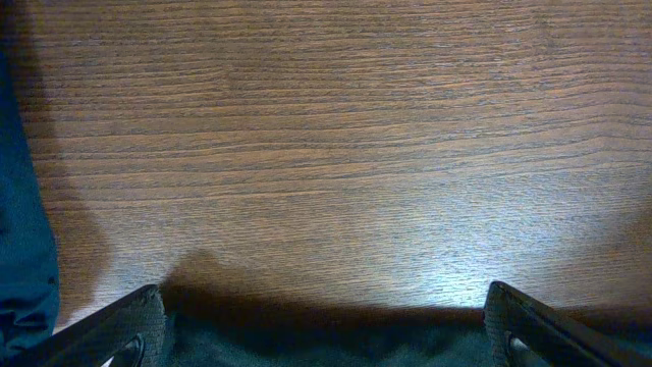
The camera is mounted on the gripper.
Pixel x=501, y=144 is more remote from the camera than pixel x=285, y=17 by 2.5 cm.
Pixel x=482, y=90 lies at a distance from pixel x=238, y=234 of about 14.4 cm.
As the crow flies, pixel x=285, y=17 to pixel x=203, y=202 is 9.6 cm.
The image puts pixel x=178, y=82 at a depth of 15.1 cm.
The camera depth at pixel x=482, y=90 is 16.6 cm.
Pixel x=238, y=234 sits 17.1 cm from the camera.
